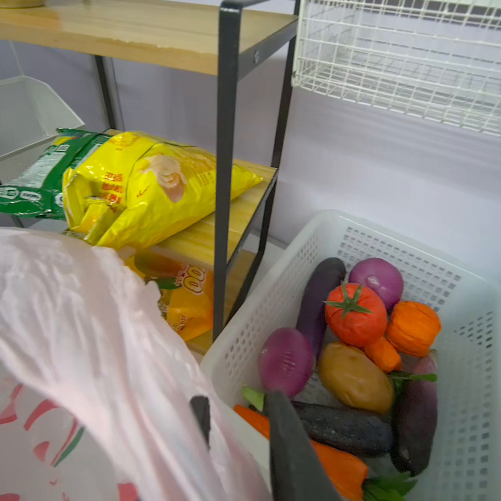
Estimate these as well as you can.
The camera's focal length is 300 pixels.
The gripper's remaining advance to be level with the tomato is 22.2 centimetres.
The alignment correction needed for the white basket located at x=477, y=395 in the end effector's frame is 25.6 centimetres to the right and 19.0 centimetres down.
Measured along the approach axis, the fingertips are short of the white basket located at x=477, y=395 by 14.4 centimetres.
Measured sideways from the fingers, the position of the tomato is 14.9 centimetres to the right.
